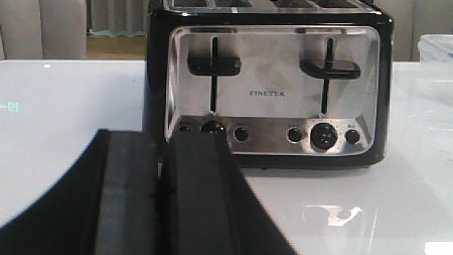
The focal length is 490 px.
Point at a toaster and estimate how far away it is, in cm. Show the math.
Position in the image: (280, 68)
Edge pixels: (146, 69), (388, 80)
Size in the image = sqrt((388 - 146)^2 + (80 - 69)^2) = 242 px
Real size: about 24.8 cm
Distance = focal length * real size / size in the image = 490 * 24.8 / 242 = 50.2 cm
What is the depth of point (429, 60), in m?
0.776
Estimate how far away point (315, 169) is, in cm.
53.2
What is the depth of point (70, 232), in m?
0.077
